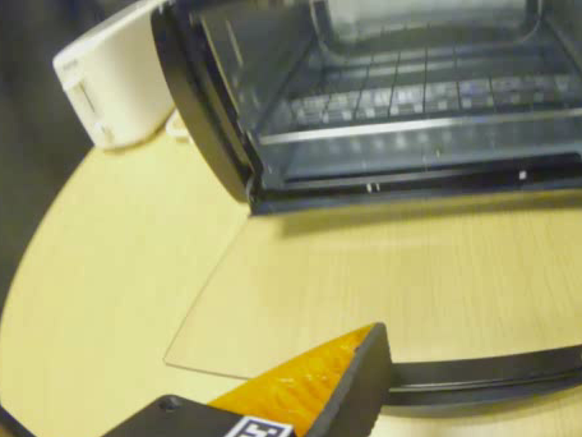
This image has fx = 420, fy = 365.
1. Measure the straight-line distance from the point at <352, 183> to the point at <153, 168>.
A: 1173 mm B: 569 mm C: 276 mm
C
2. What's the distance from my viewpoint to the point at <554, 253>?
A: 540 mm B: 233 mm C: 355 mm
B
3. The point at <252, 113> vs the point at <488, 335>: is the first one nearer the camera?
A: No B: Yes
A
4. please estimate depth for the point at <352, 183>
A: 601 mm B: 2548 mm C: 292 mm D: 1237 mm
C
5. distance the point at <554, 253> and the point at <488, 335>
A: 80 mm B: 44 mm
A
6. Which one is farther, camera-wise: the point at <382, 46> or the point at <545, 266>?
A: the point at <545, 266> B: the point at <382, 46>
B
